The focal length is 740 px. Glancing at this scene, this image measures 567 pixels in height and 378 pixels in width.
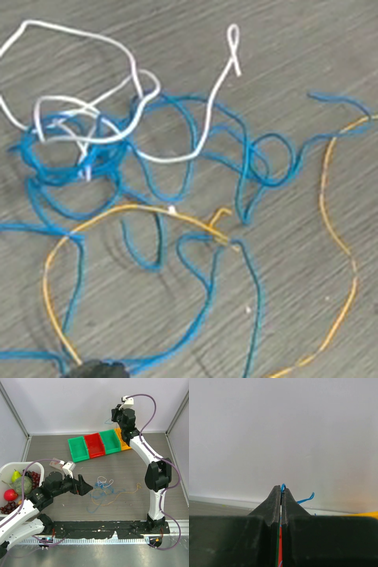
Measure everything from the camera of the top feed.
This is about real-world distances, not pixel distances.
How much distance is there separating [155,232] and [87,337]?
61 mm

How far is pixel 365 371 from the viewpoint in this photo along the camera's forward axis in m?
0.391

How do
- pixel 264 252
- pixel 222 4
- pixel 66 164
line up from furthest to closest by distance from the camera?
pixel 222 4 → pixel 264 252 → pixel 66 164

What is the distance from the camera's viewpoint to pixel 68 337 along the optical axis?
0.337 metres

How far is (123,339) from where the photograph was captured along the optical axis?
34.6cm

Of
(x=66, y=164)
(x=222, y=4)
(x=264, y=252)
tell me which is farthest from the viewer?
(x=222, y=4)

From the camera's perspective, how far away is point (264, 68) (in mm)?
426

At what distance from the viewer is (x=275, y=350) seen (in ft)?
1.225

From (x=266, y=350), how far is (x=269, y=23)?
188mm

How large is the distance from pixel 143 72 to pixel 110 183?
6.4 cm

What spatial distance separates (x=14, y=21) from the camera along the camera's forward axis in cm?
37.6

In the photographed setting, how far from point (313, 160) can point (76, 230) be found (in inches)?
5.58

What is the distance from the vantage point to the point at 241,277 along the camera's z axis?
1.245 feet

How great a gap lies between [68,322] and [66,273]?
2.2 centimetres

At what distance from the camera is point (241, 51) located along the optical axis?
423 mm

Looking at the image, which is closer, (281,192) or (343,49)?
(281,192)

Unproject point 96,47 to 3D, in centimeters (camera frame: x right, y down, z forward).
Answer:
(-4.2, -6.7, 38.8)

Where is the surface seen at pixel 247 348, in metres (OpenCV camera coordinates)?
(0.029, 0.080, 0.368)

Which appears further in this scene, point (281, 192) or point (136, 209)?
point (281, 192)

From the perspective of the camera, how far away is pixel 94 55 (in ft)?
1.269

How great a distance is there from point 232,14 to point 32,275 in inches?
7.29

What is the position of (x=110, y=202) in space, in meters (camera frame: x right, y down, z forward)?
(-0.036, 0.007, 0.364)

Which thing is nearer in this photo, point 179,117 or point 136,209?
point 136,209
